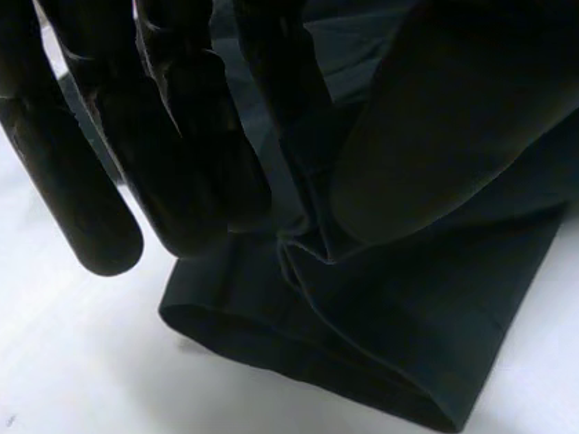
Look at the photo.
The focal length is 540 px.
What is the depth value of the point at x=233, y=398? -> 0.21 metres.
How far away from the viewer does the point at x=378, y=405 sit? -> 0.19 metres.
How far is the point at x=527, y=398 from me, looking through this camera? -> 0.18 metres.
how far is the point at x=447, y=345 from the point at x=233, y=398 in real life -> 0.08 metres.
i need the depth for the point at x=502, y=419 -> 0.17 metres.
What distance is the point at x=447, y=345 from the camera at? -> 0.19 metres.
